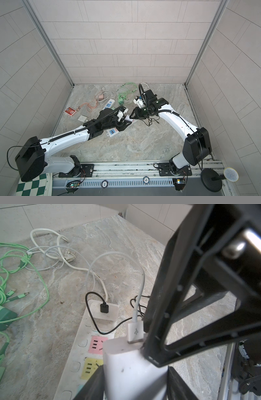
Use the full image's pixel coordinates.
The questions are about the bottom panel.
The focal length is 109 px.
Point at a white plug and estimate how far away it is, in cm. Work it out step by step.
Pixel: (132, 370)
Edges: (103, 368), (167, 368)
Apparent size = 167 − 103 = 64 px
Actual size ≈ 4.8 cm
Distance from the camera = focal length × actual size / apparent size = 109 × 4.8 / 64 = 8.2 cm
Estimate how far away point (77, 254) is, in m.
0.38
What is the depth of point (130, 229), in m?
0.55
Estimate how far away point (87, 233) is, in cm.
45.4
